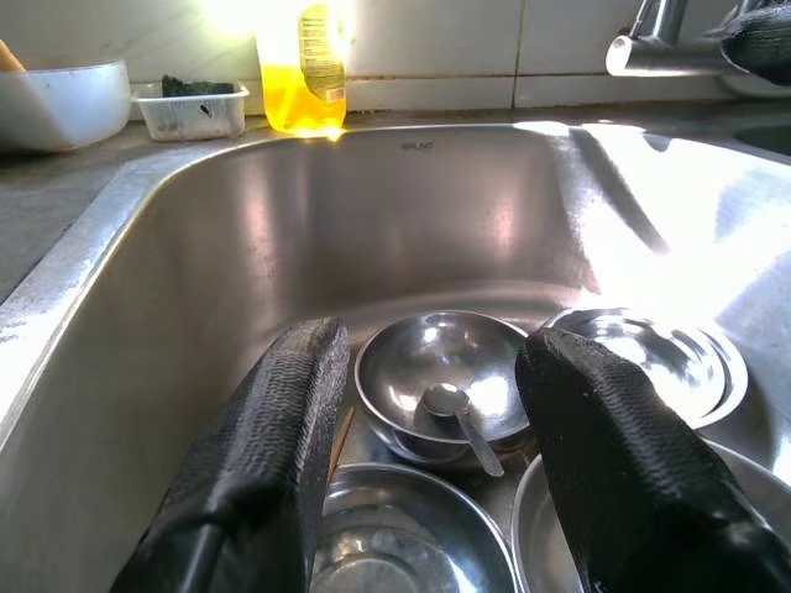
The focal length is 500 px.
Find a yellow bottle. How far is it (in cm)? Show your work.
Position in the image: (300, 36)
Edge pixels: (261, 68), (344, 68)
Span in the image = 344 - 261 = 83 px
True span ~ 6.9 cm
Depth = focal length * true span / span in the image = 500 * 6.9 / 83 = 41.6 cm
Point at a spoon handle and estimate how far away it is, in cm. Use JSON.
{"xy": [490, 463], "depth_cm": 32.3}
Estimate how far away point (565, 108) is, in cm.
54.5
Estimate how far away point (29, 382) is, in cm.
15.0
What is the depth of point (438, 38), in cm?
49.0
